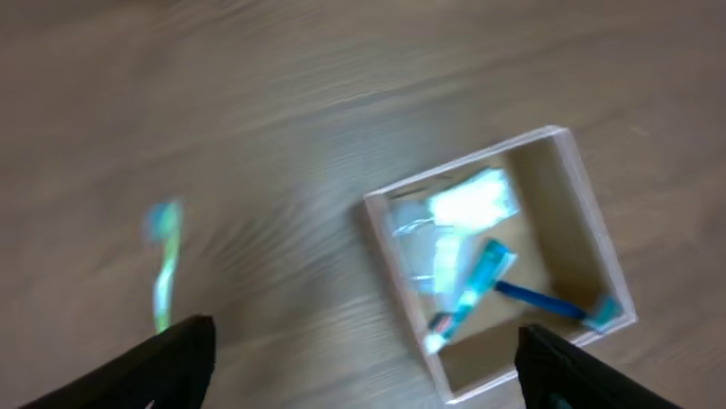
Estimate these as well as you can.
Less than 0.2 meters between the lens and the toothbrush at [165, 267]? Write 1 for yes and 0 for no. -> 0
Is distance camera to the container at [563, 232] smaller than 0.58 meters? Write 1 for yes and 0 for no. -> 1
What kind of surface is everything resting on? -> Everything is on a brown surface with a wood-grain look.
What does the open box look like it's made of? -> Cardboard or thin wood
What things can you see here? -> I can see an open box holding a teal tube, a dark blue brush-like item and a shiny clear or pale packet, plus a thin green and blue item outside it and two black gripper fingers.
